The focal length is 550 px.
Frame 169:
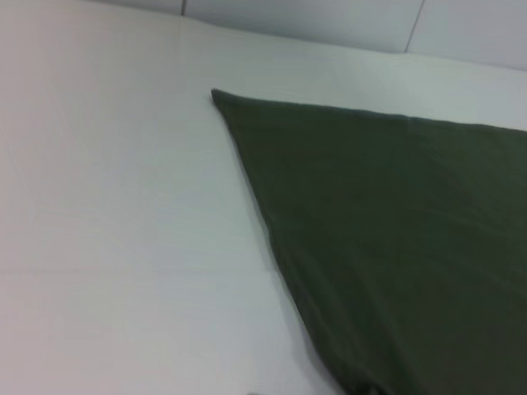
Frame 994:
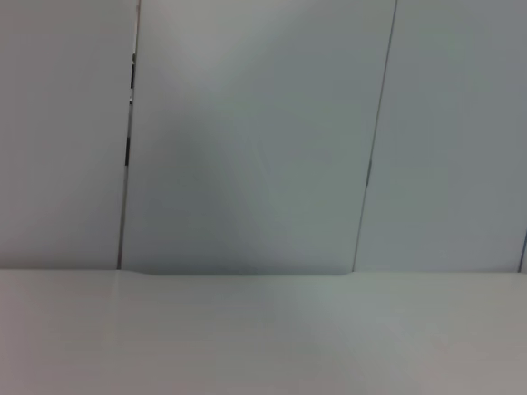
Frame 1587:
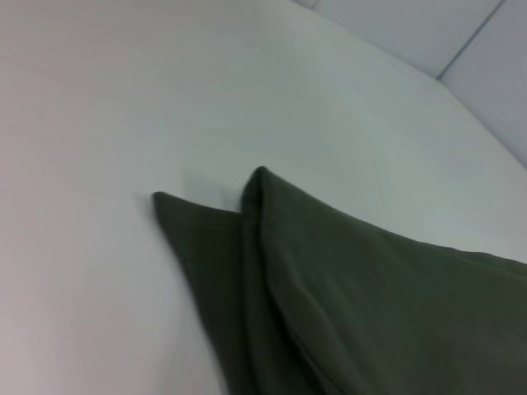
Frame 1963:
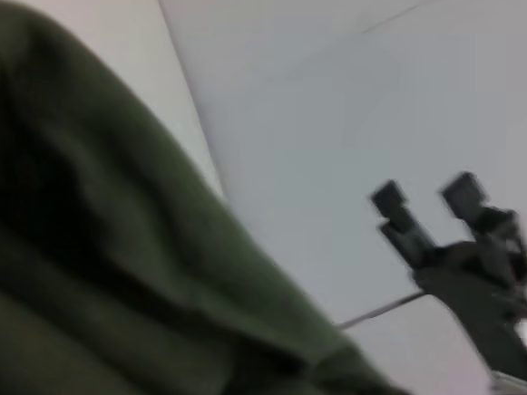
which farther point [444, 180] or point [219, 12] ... point [219, 12]
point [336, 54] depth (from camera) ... 83.2 centimetres
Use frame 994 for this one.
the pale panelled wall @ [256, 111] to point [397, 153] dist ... 26.7 centimetres
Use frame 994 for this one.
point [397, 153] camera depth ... 94.1 centimetres
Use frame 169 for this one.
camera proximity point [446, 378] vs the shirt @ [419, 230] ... point [446, 378]
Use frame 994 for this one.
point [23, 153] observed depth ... 75.3 centimetres
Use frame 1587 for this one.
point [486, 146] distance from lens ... 100.0 centimetres
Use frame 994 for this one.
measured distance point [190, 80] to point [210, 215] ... 20.3 centimetres
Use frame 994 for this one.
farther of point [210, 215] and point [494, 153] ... point [494, 153]
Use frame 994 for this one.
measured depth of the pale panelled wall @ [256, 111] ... 83.5 centimetres
